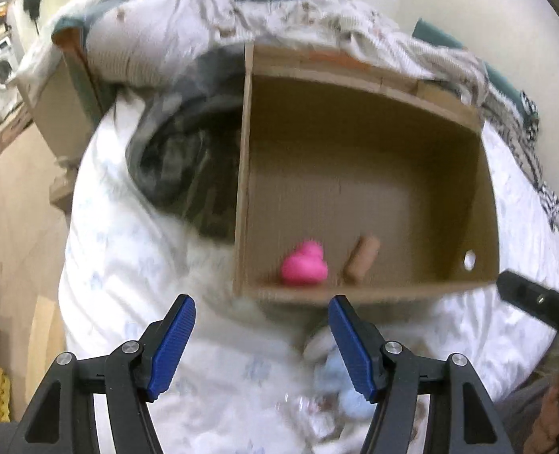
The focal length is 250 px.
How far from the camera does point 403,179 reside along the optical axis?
30.0 centimetres

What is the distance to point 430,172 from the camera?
0.309 m

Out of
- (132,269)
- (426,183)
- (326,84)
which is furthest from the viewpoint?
(426,183)

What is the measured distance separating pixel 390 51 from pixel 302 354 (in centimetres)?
56.1

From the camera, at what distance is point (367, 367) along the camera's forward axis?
6.6cm

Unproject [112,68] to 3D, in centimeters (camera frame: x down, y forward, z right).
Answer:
(-28.5, 28.9, -28.7)

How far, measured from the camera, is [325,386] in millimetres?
181

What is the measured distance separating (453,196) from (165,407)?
16.50 inches

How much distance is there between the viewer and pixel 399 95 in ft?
0.653

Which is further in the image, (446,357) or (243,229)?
(446,357)

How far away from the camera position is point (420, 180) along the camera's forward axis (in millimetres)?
304

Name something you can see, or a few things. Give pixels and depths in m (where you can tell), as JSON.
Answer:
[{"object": "tan cylinder", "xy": [362, 260], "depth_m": 0.261}, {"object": "light blue plush", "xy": [350, 394]}, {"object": "pink soft duck", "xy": [303, 268], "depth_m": 0.223}, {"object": "open cardboard box", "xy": [368, 297], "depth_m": 0.170}, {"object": "dark camouflage garment", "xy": [181, 161], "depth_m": 0.246}, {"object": "floor", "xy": [13, 209]}]

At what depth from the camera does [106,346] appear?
0.578 feet

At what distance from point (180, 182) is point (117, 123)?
24.0 centimetres

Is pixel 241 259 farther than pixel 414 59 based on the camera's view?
No

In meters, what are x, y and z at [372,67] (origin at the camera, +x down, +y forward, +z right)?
(-0.265, 0.325, 0.159)

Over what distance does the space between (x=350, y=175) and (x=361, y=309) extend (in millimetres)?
157

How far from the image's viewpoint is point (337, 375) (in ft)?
0.574
